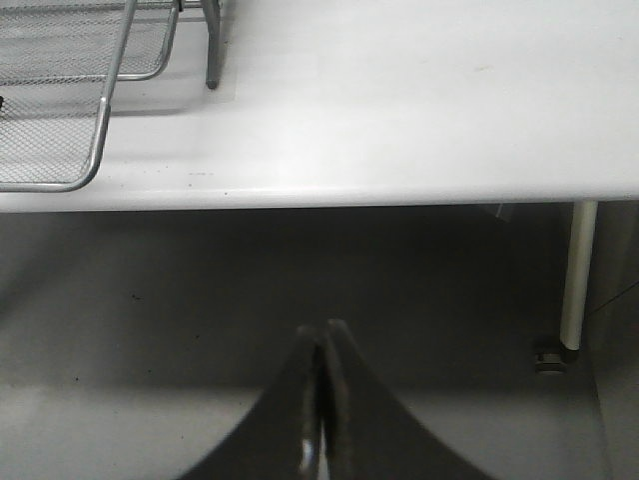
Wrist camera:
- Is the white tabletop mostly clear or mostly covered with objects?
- Mostly clear
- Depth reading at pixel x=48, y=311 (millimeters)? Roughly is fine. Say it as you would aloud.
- one thousand one hundred eighty-one millimetres
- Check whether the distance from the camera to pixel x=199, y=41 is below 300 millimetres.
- no
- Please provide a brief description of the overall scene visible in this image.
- The view shows a white tabletop with grey wire-mesh items at its upper left, above a dark grey floor. A pale leg stands beneath the table on the right. A blurred dark gripper is visible at the bottom centre.
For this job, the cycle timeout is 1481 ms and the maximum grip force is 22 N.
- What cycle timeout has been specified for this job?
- 1481 ms
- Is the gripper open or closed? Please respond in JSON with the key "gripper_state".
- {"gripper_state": "closed"}
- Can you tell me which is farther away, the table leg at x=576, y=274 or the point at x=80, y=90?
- the table leg
